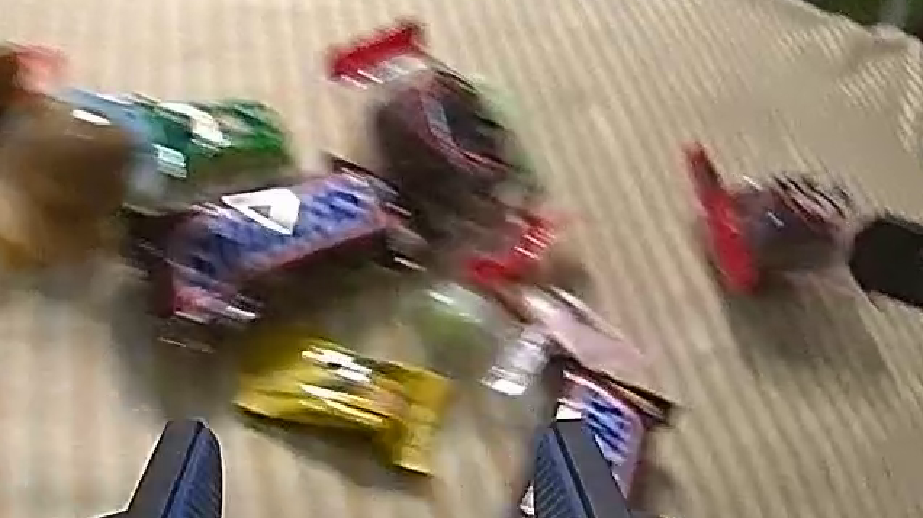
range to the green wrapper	238 millimetres
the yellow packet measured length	48 millimetres
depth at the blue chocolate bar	209 millimetres
